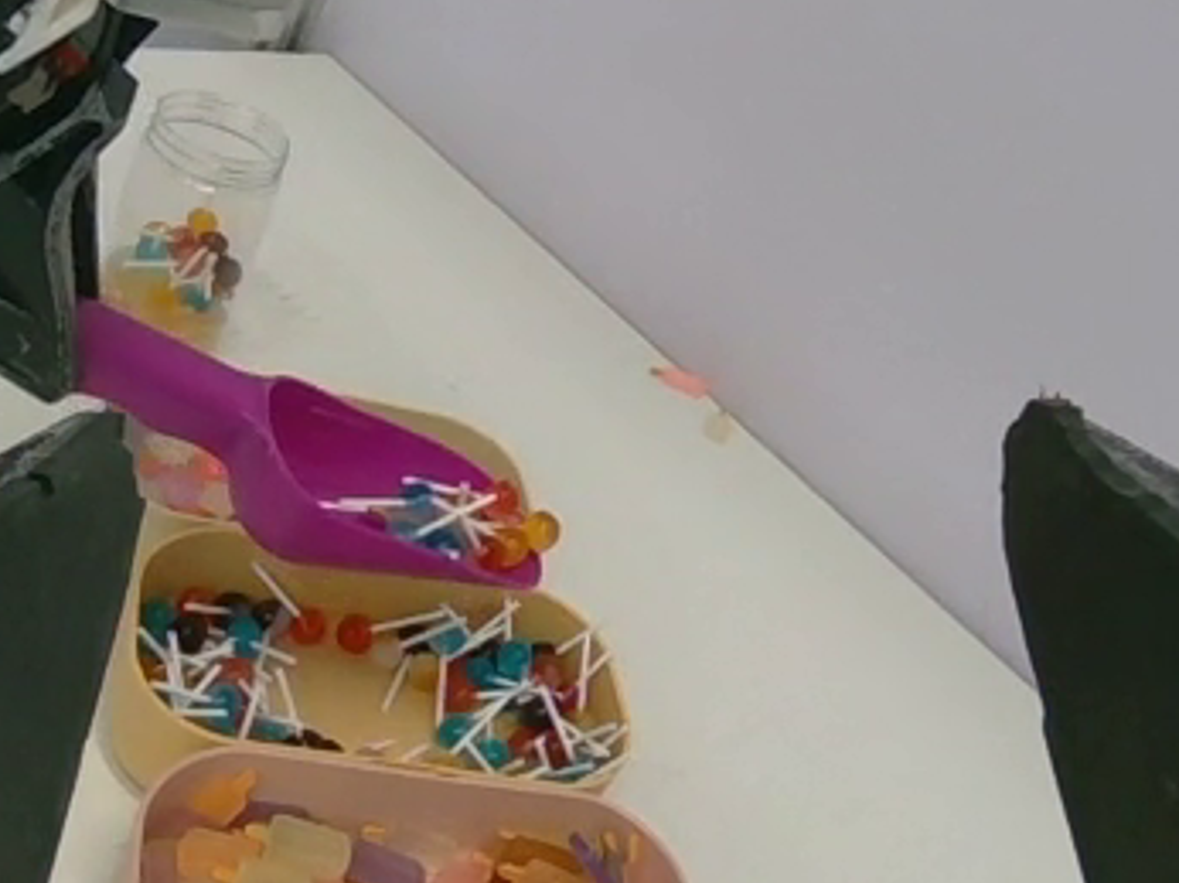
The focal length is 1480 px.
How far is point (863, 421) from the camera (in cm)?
82.5
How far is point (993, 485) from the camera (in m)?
0.777
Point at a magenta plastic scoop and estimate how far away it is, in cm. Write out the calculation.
Location: (308, 451)
Edge pixels: (263, 545), (330, 396)
Apparent size = √((330 − 263)² + (545 − 396)²) = 163 px
Real size ≈ 5.4 cm
Depth = focal length × real size ÷ apparent size = 1480 × 5.4 ÷ 163 = 49.0 cm
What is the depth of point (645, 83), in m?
0.904
